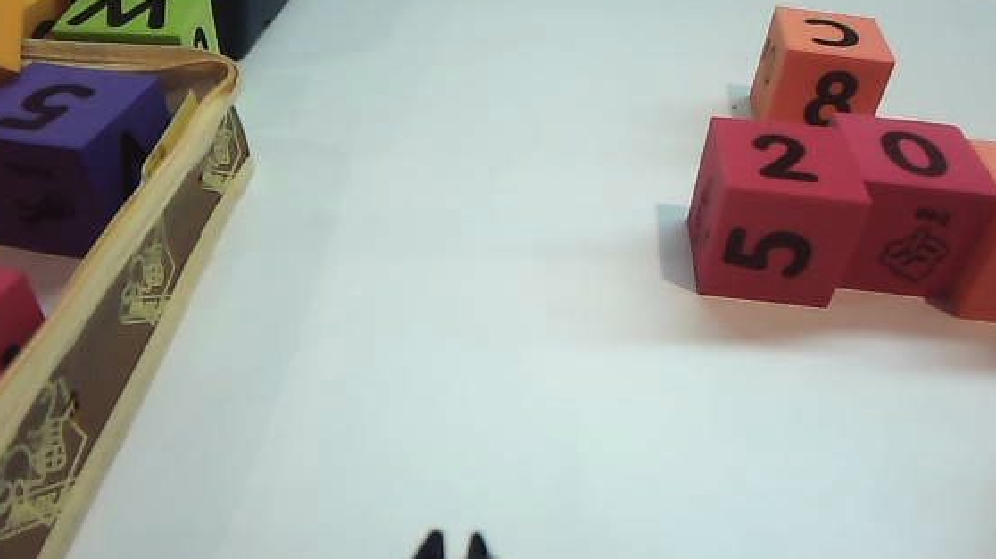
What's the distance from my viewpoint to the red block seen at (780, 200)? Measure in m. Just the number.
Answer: 0.284
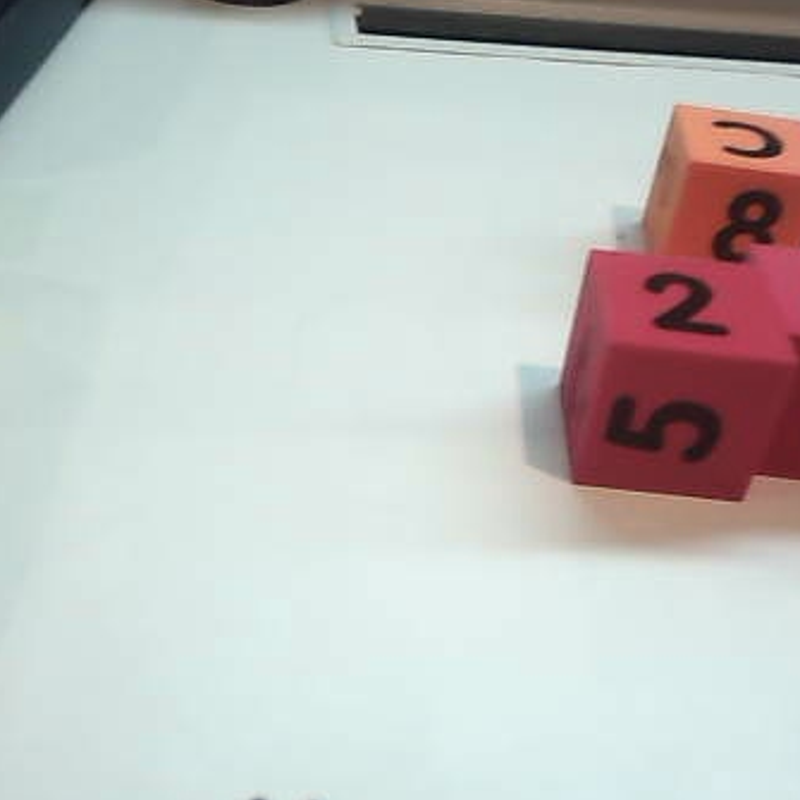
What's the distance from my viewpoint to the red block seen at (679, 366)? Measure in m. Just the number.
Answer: 0.288
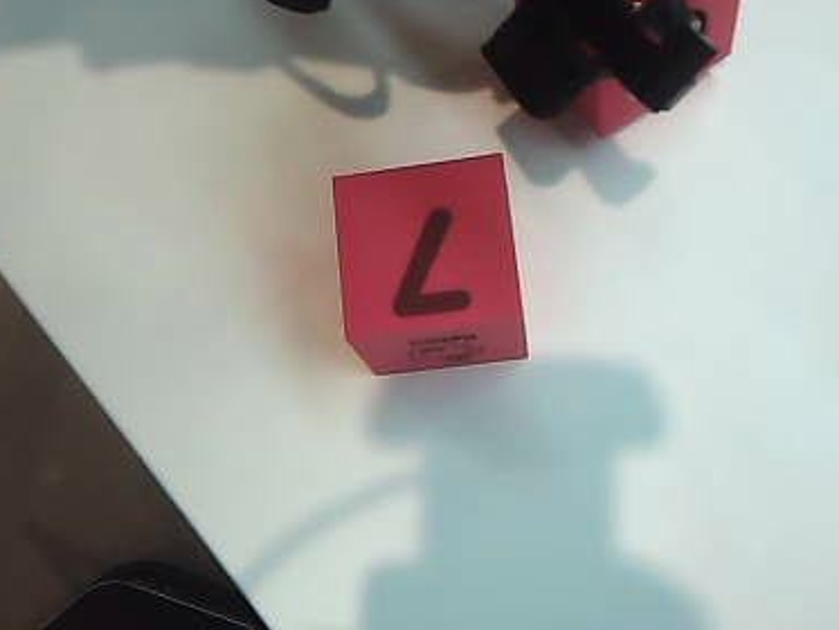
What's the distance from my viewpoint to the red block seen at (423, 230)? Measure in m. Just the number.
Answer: 0.292
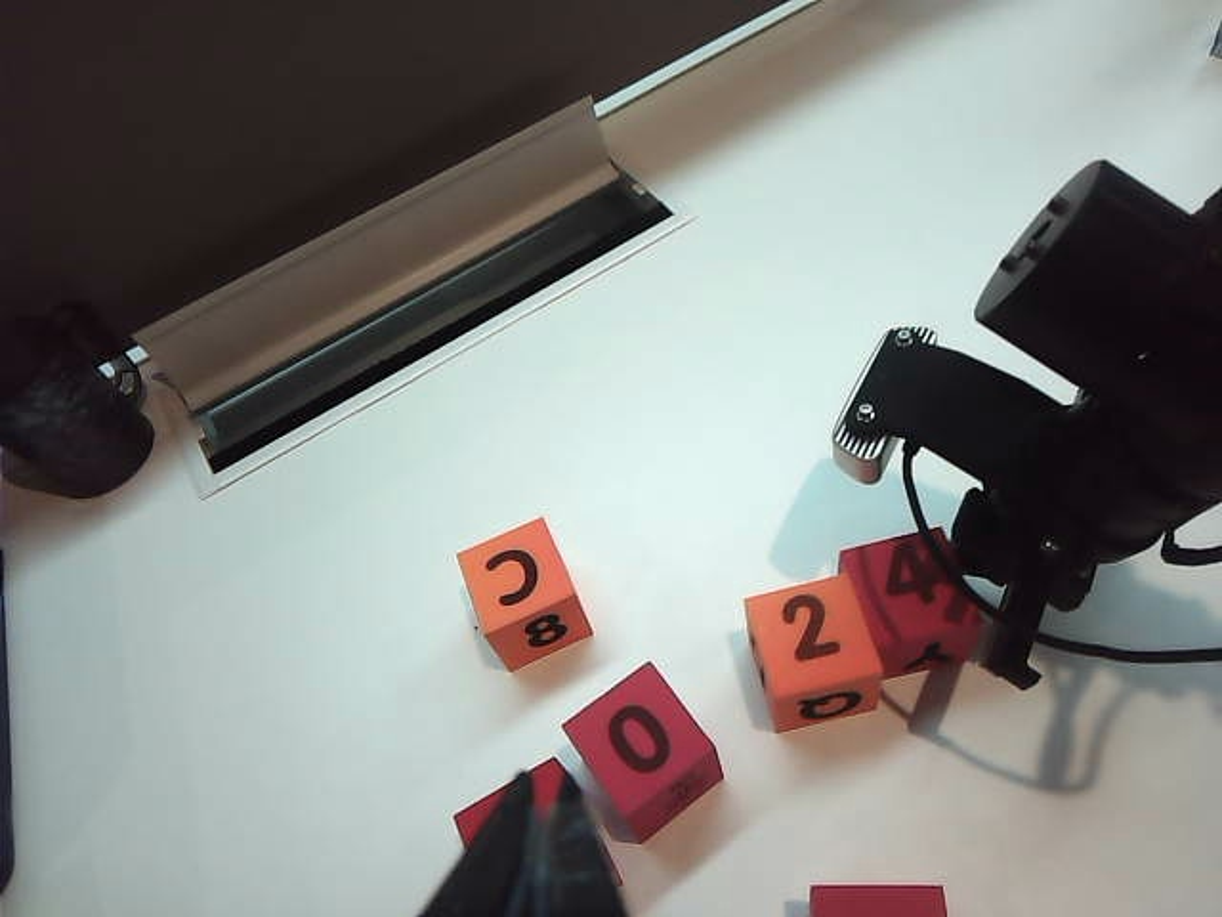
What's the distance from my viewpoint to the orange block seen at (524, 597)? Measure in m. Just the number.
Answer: 0.435
